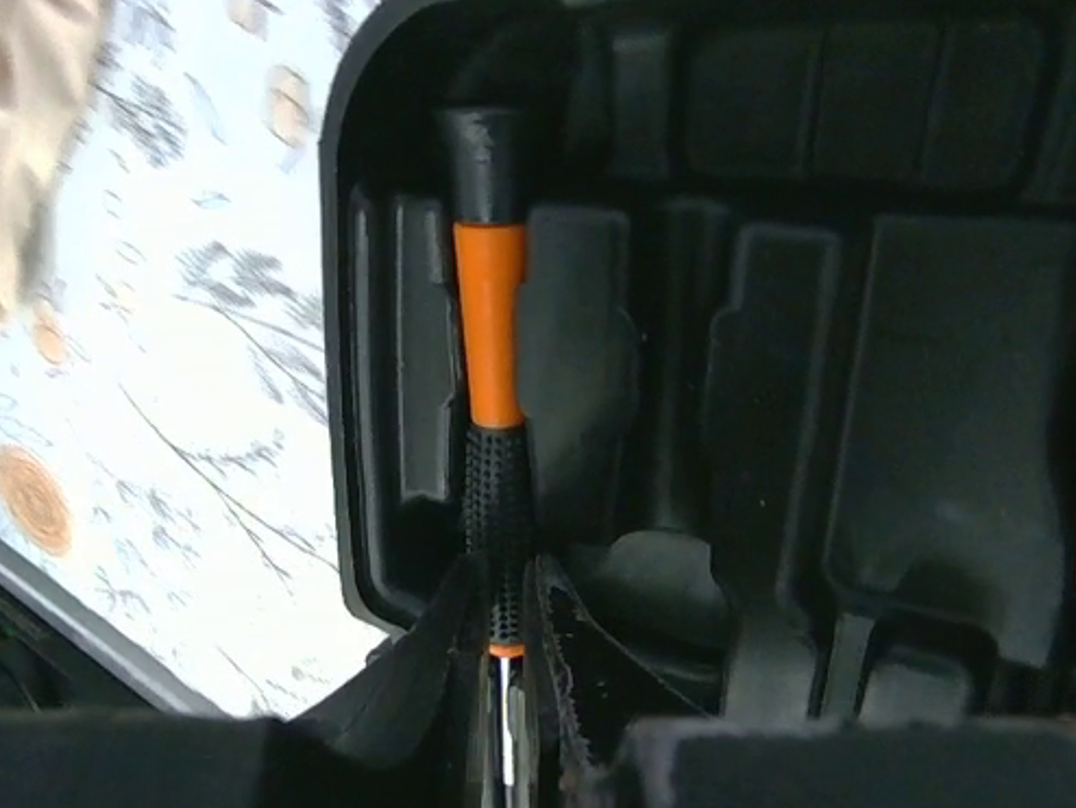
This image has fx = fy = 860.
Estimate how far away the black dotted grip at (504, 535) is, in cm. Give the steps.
True size ≈ 1.1 cm
Endpoints: (467, 535), (532, 535)
Size in pixels = 532 − 467 = 65 px
Distance = focal length × true size ÷ size in pixels = 860 × 1.1 ÷ 65 = 14.6 cm
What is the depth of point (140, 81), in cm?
15.7
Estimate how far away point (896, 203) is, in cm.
9.8
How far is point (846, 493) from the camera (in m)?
0.11
